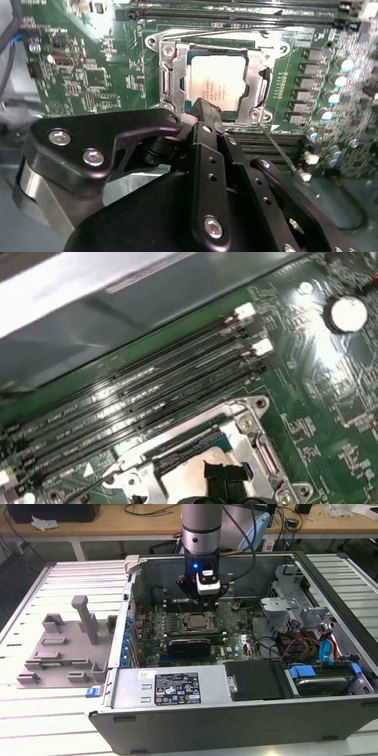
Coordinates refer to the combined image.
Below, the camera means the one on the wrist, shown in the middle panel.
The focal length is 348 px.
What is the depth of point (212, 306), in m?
0.197
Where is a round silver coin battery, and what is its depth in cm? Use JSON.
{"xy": [349, 312], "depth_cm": 19.5}
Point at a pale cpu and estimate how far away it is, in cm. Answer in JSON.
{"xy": [184, 480], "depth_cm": 18.9}
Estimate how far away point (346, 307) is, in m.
0.195
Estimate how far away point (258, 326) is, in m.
0.183
